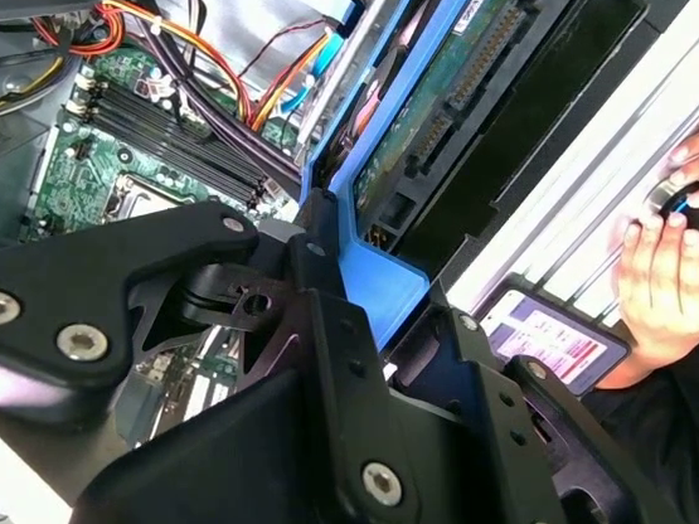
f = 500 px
1. Determine the distance from the surface at 530,357 to the surface at 108,242. In millimetres, please. Format: JSON
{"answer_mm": 101}
2. Looking at this photo, is the surface at 108,242 or the surface at 653,87 farther from where the picture was taken? Format: JSON
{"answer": "surface at 653,87"}
3. The surface at 469,326 closer than 84 mm to the lens? Format: JSON
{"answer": false}
4. Work out which of the surface at 292,339 and the surface at 533,3 is closer to the camera. Format: JSON
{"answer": "surface at 292,339"}
5. How far back from the surface at 530,357 is the surface at 650,431 along the optical axis in millimetres? Format: JSON
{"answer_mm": 474}
